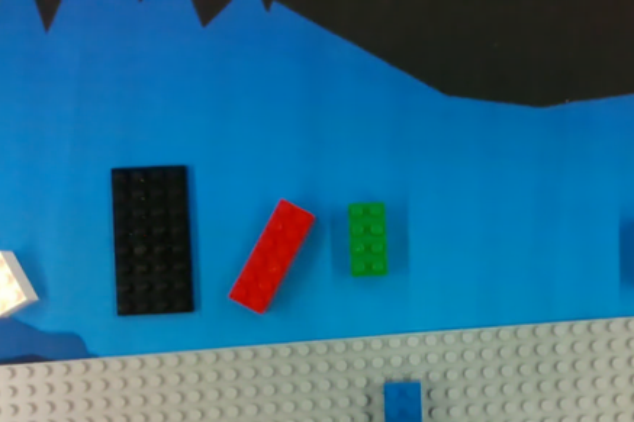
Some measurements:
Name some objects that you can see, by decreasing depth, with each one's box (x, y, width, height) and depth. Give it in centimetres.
black lego brick: [112, 167, 82, 149]; 28.6 cm
green lego brick: [348, 203, 39, 74]; 28.3 cm
red lego brick: [229, 200, 86, 113]; 28.1 cm

